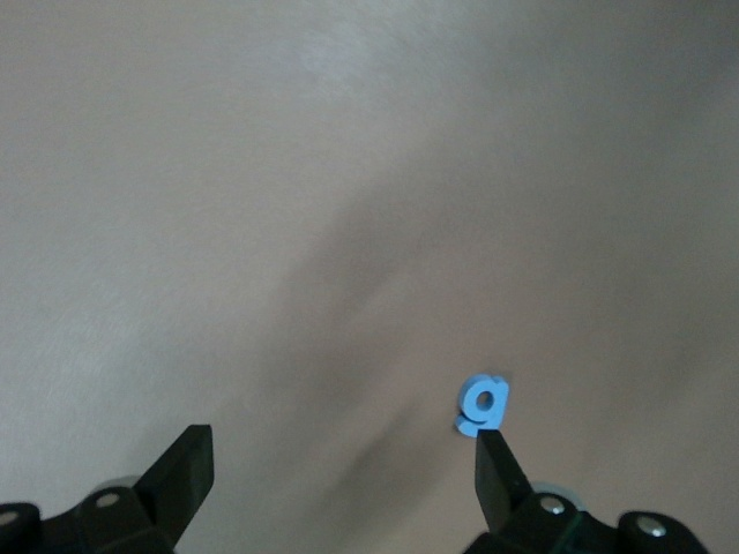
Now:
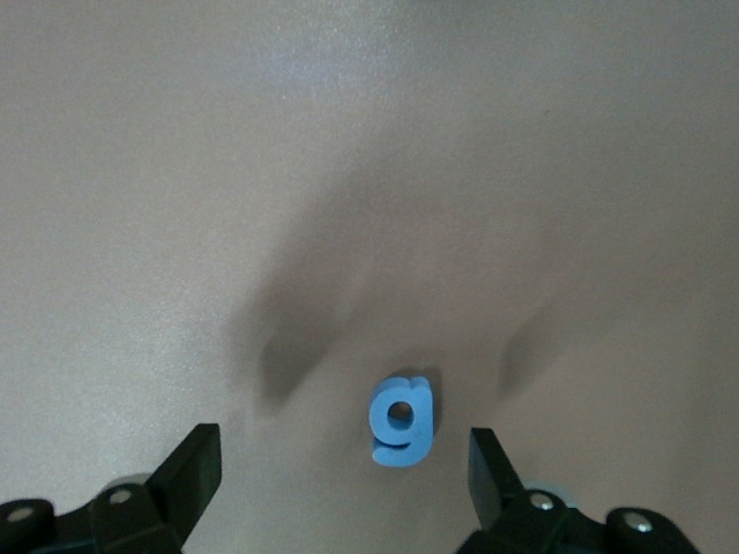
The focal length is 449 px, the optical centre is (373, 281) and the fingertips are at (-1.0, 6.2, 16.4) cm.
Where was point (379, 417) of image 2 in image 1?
[471, 400]
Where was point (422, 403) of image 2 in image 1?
[500, 394]
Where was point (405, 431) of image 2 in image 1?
[486, 412]
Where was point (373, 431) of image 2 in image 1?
[464, 410]
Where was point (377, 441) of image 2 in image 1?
[465, 418]
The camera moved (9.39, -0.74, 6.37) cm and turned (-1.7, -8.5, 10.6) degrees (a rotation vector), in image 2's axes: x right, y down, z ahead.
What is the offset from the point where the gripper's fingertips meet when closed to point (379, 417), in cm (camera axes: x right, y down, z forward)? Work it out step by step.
Same point in image 1: (471, 400)
Lens distortion: small
Corrected for the turn = (471, 400) rotated by (1.7, 8.5, -10.6) degrees = (563, 364)
Disparity in x = 563 - 379 = 184 px
Pixels from centre = 563 - 373 = 190 px
Depth = (focal length · move right - pixels from centre · move ahead) / disparity = (449 · 9.39 - 190 · 6.37) / 184 = (4216.11 - 1210.3) / 184 = 3005.81 / 184 = 16.3 cm
Right of the camera = (x - centre x) · depth / focal length = (379 - 373) · 16.3 / 449 = 0.2 cm
Down from the camera = (y - centre y) · depth / focal length = (417 - 281) · 16.3 / 449 = 4.9 cm
From the fingertips = (right, down, depth) - fingertips = (0.2, 4.9, 16.3) - (-1.0, 6.2, 16.4) = (1.2, -1.3, -0.1) cm
Between the fingers? maybe
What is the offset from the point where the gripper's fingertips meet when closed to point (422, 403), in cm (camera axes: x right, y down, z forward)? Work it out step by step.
Same point in image 1: (500, 394)
Lens distortion: small
Corrected for the turn = (500, 394) rotated by (1.7, 8.5, -10.6) degrees = (593, 353)
Disparity in x = 593 - 422 = 171 px
Pixels from centre = 593 - 373 = 220 px
Depth = (focal length · move right - pixels from centre · move ahead) / disparity = (449 · 9.39 - 220 · 6.37) / 171 = (4216.11 - 1401.4) / 171 = 2814.71 / 171 = 16.5 cm
Right of the camera = (x - centre x) · depth / focal length = (422 - 373) · 16.5 / 449 = 1.8 cm
Down from the camera = (y - centre y) · depth / focal length = (403 - 281) · 16.5 / 449 = 4.5 cm
From the fingertips = (right, down, depth) - fingertips = (1.8, 4.5, 16.5) - (-1.0, 6.2, 16.4) = (2.8, -1.7, 0.1) cm
Between the fingers? maybe
